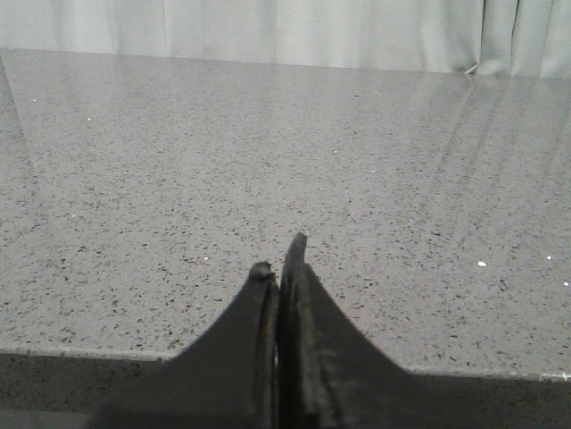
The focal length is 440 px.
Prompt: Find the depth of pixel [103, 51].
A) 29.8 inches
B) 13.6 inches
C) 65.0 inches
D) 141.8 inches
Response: A

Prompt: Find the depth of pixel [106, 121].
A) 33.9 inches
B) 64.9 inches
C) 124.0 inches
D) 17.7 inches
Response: D

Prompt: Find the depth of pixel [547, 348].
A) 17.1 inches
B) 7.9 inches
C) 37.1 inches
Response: B

